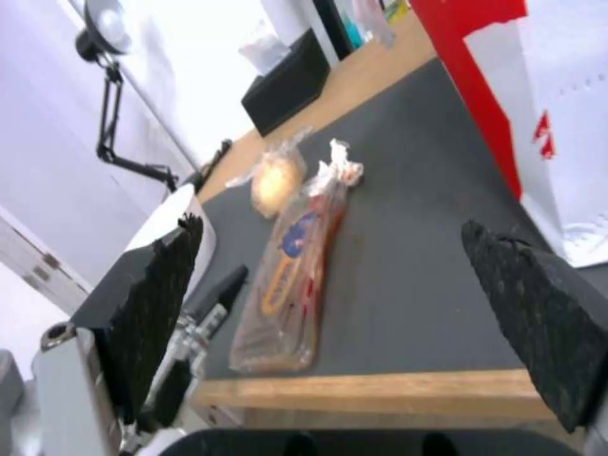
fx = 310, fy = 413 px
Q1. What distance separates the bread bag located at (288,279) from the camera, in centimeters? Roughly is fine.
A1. 33

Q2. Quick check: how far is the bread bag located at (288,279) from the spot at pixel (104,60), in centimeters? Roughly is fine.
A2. 81

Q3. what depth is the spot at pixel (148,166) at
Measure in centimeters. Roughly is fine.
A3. 99

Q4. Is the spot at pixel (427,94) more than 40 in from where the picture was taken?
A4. no

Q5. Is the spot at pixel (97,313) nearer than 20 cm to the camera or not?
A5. yes

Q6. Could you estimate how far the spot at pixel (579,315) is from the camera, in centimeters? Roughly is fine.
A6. 7

